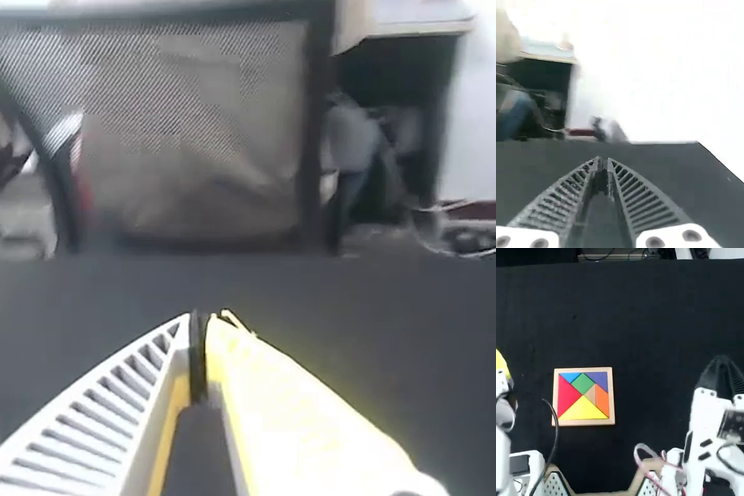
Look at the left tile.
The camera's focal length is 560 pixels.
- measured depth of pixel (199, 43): 0.66 m.
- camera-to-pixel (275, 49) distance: 0.66 m.
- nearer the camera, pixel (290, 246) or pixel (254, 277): Pixel (254, 277).
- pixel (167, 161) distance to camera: 0.79 m.
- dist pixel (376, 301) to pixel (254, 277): 0.12 m.
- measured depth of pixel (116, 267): 0.59 m.
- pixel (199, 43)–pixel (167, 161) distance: 0.19 m.
